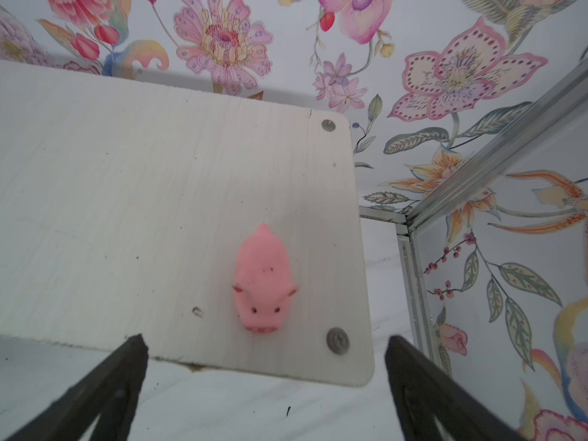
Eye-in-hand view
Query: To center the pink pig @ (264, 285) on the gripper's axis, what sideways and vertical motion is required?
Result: Right: 2mm, up: 4mm
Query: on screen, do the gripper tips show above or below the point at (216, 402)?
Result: Above
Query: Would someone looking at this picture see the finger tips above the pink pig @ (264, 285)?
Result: No
